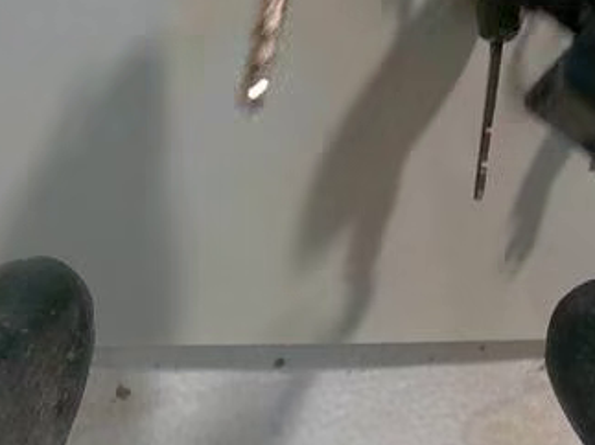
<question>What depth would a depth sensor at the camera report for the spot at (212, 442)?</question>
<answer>25.4 cm</answer>
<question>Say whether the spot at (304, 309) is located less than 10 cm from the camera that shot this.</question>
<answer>no</answer>
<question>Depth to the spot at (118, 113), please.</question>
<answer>19.9 cm</answer>
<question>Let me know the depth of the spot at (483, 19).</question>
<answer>21.0 cm</answer>
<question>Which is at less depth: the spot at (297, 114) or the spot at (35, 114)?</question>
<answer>the spot at (35, 114)</answer>
